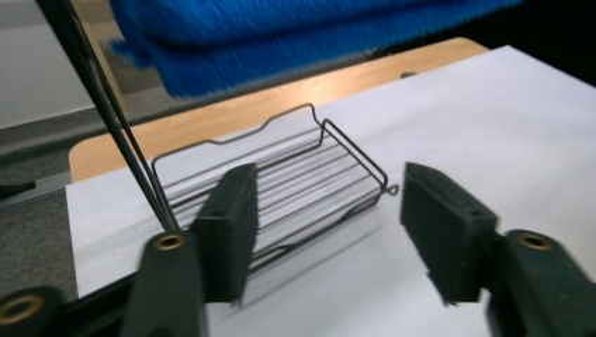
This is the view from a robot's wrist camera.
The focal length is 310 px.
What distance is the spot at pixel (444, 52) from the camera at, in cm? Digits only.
64.1
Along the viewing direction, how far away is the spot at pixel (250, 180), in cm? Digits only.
9.3
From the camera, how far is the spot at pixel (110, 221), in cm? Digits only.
30.2
